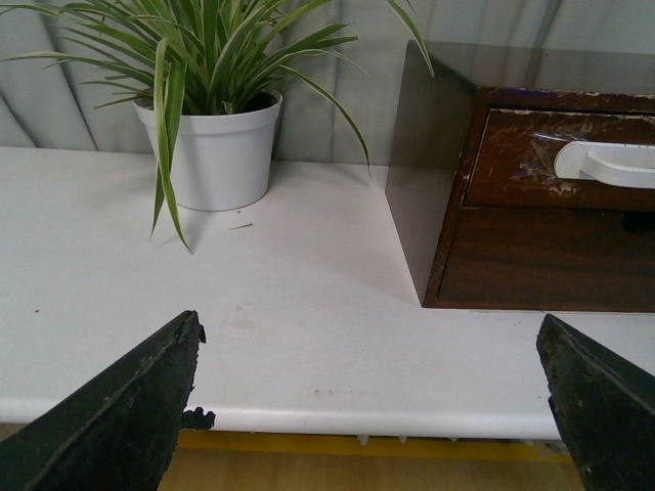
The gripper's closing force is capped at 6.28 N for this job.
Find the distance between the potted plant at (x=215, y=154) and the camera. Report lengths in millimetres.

491

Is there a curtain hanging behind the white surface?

Yes, a pale grey one

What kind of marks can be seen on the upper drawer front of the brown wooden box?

Scratches and worn patches

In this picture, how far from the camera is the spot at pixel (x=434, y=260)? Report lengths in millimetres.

372

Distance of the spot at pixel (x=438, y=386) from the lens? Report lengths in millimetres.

330

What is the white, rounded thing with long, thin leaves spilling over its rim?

It is a plant pot.

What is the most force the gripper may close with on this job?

The gripper may close with at most 6.28 N.

